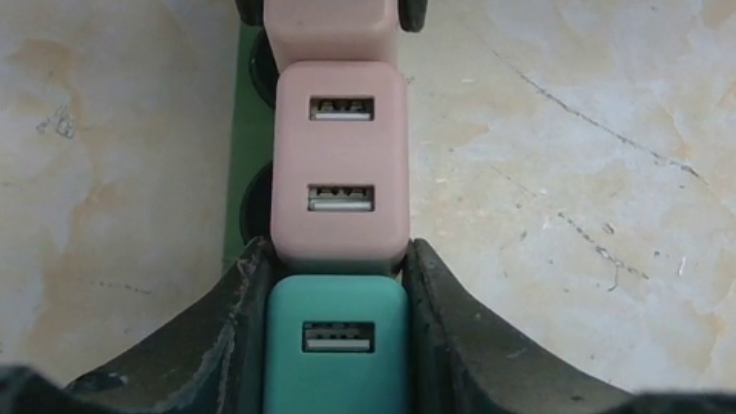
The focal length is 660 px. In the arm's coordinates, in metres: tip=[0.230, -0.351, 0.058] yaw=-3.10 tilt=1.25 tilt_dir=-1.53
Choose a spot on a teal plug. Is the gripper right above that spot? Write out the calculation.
Teal plug: at (336, 400)
Spot straight below the gripper: (340, 257)
Error right in the image ≈ 0.000 m
Error up in the image ≈ -0.032 m
Image right, in the arm's axes = (cos(yaw), sin(yaw)) = (cos(-3.10), sin(-3.10)) = (-0.999, -0.042)
Image up, in the arm's axes = (-sin(yaw), cos(yaw)) = (0.042, -0.999)
Move = error right × image right + error up × image up = 0.000 × (-0.999, -0.042) + (-0.032) × (0.042, -0.999) = (-0.001, 0.032) m
Goal = tip + move = (0.230, -0.351) + (-0.001, 0.032) = (0.229, -0.319) m
Distance to move = √((-0.001)² + 0.032²) = 0.032 m
Lined up (within 0.02 m)? 0.032 ≥ 0.02, so no
